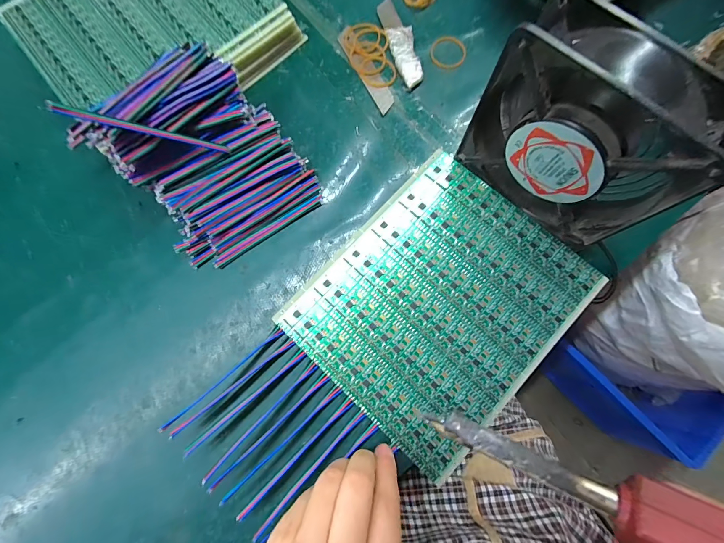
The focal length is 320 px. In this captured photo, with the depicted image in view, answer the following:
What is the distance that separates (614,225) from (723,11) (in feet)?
0.907

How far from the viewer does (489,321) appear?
23.8 centimetres

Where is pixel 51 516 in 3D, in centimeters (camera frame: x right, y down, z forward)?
(-21.1, 16.6, 21.8)

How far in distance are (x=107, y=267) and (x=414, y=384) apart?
25.7 cm

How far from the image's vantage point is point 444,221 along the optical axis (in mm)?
256

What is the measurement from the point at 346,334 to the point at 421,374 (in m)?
0.061

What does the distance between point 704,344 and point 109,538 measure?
2.502 feet

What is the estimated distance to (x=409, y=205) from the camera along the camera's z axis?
260 mm

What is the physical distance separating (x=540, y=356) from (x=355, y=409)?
0.138 metres

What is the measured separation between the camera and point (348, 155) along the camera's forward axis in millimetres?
271

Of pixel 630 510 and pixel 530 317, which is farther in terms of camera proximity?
pixel 530 317

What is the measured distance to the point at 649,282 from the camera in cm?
53.8

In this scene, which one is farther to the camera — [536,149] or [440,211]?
[440,211]

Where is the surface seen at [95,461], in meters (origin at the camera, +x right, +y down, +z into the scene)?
(-0.189, 0.135, 0.227)

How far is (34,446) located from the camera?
227mm

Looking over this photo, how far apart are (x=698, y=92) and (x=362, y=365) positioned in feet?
0.769

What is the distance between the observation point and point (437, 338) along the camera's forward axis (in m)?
0.237

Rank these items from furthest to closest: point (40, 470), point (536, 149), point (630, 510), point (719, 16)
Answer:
1. point (719, 16)
2. point (40, 470)
3. point (536, 149)
4. point (630, 510)

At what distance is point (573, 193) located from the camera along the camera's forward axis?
0.205m

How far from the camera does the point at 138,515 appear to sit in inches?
8.62

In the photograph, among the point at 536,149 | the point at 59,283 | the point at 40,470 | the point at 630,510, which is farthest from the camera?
the point at 59,283

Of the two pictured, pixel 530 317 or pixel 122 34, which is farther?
pixel 122 34

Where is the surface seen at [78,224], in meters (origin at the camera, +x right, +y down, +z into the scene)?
(-0.234, -0.039, 0.265)
